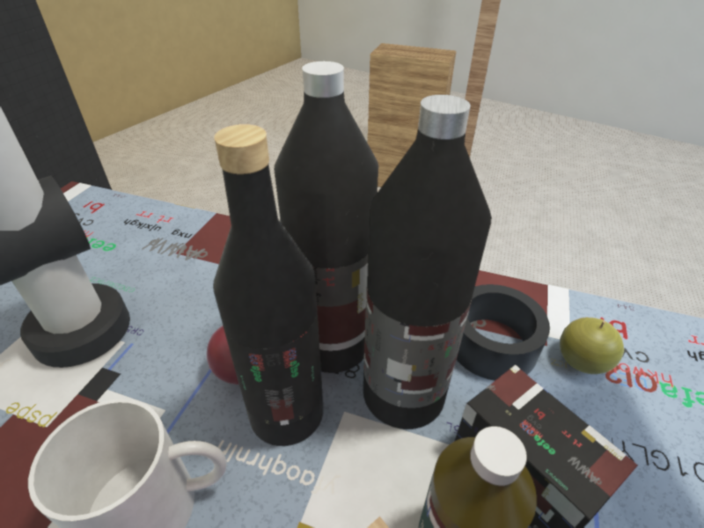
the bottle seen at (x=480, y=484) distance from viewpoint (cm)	27.1
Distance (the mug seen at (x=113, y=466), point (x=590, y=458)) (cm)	40.3
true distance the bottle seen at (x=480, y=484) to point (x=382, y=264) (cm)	15.4
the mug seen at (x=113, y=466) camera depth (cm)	39.9
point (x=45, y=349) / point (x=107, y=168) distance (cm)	234.1
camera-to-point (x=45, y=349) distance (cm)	47.6
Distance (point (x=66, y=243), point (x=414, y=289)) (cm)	34.2
